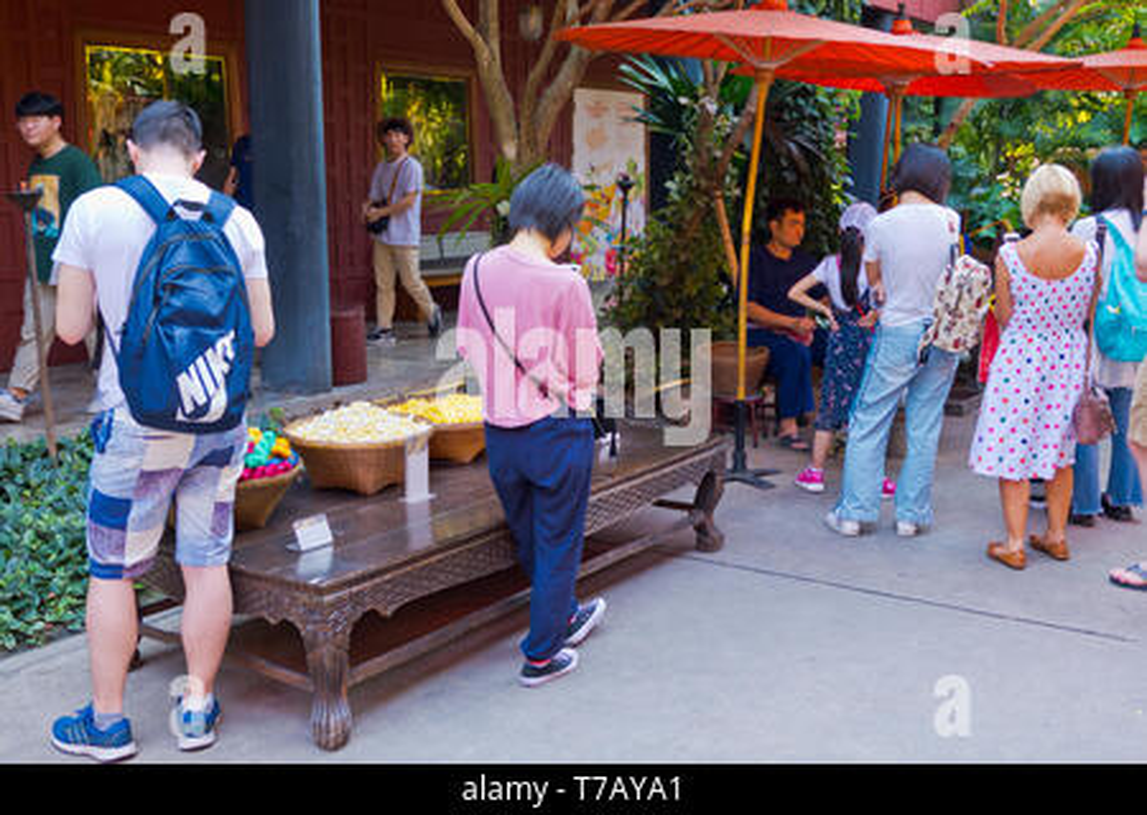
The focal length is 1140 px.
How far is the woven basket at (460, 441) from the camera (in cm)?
474.6
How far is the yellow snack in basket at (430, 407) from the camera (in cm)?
489.1
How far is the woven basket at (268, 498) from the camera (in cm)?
383.8
